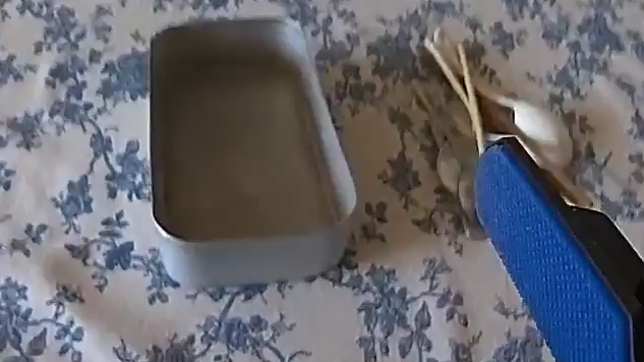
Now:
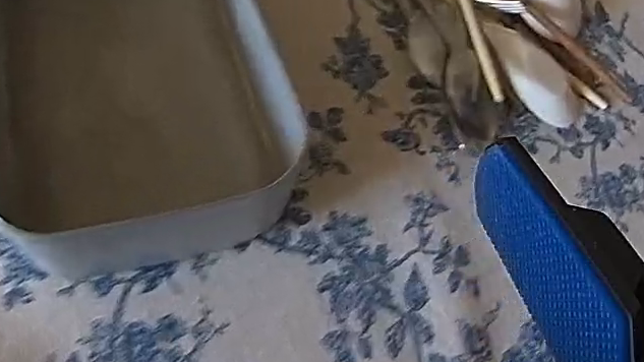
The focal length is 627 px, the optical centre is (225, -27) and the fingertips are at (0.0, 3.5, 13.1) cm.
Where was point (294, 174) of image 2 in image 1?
[348, 229]
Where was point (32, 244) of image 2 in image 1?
[170, 258]
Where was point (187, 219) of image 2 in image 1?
[273, 245]
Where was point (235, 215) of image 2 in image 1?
[306, 250]
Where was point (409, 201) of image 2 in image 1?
[426, 262]
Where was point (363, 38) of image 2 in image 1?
[408, 160]
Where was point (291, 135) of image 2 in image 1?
[349, 207]
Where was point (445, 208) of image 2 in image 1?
[449, 269]
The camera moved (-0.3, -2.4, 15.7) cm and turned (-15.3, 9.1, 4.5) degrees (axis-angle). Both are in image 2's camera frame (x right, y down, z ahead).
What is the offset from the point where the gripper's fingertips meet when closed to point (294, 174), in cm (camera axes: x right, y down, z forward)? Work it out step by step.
In image 1: (348, 229)
Lens distortion: too large to triangulate
Depth ≈ 21.4 cm
Right of the camera ≈ 2.5 cm
Down from the camera ≈ 7.2 cm
From the fingertips = (right, down, depth) − fingertips = (2.5, 7.2, 21.4) − (0.0, 3.5, 13.1) = (2.5, 3.7, 8.3) cm
Between the fingers? no
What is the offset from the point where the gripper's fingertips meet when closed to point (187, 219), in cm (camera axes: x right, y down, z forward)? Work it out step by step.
In image 1: (273, 245)
Lens distortion: too large to triangulate
Depth ≈ 20.1 cm
Right of the camera ≈ -1.3 cm
Down from the camera ≈ 8.4 cm
From the fingertips = (right, down, depth) − fingertips = (-1.3, 8.4, 20.1) − (0.0, 3.5, 13.1) = (-1.3, 4.9, 7.0) cm
Between the fingers? no
